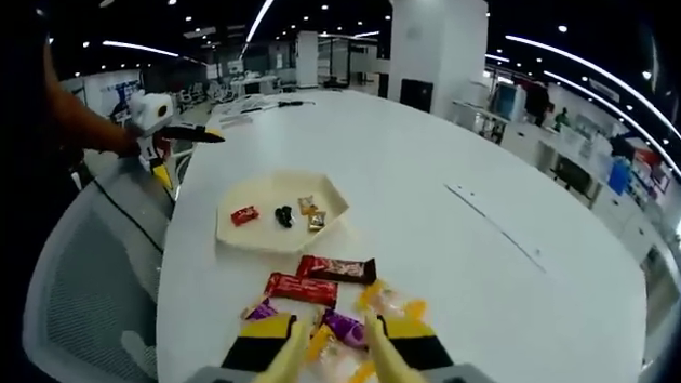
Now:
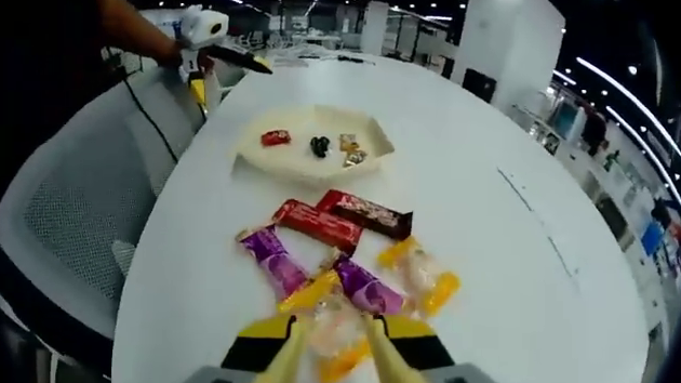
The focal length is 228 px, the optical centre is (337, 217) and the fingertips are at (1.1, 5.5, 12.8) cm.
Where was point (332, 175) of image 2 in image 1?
[302, 247]
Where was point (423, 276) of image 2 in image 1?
[394, 310]
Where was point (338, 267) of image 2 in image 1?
[327, 320]
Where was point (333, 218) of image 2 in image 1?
[312, 281]
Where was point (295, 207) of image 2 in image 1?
[280, 279]
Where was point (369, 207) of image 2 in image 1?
[338, 264]
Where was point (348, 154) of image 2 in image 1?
[310, 217]
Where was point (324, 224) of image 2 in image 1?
[307, 288]
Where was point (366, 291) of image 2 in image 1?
[353, 333]
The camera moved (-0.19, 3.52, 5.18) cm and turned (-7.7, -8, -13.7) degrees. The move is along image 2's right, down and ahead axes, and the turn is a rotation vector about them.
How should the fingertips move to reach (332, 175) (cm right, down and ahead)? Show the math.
Match in image 1: (302, 247)
Lens distortion: small
Corrected for the turn = (302, 247) rotated by (7.7, 8, 13.7) degrees = (332, 211)
Parallax in y = 211 - 175 = 36 px
Pixels from centre = 211 - 217 = -6 px
Depth = (focal length × move down - pixels from centre × move ahead) / parallax = (228 × 3.52 - (-6) × 5.18) / 36 = (802.56 - (-31.08)) / 36 = 833.64 / 36 = 23.2 cm
Right of the camera = (x - centre x) × depth / focal length = (332 - 337) × 23.2 / 228 = -0.5 cm
Down from the camera = (y - centre y) × depth / focal length = (175 - 217) × 23.2 / 228 = -4.3 cm
Offset = (right, down, depth) - fingertips = (-0.5, -4.3, 23.2) - (1.1, 5.5, 12.8) = (-1.6, -9.8, 10.4) cm
Between the fingers? no
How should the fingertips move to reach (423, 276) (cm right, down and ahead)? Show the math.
Match in image 1: (394, 310)
Lens distortion: too large to triangulate
Estimated depth ≈ 18.2 cm
Right of the camera ≈ 7.4 cm
Down from the camera ≈ 5.1 cm
Offset = (right, down, depth) - fingertips = (7.4, 5.1, 18.2) - (1.1, 5.5, 12.8) = (6.3, -0.4, 5.4) cm
Between the fingers? no
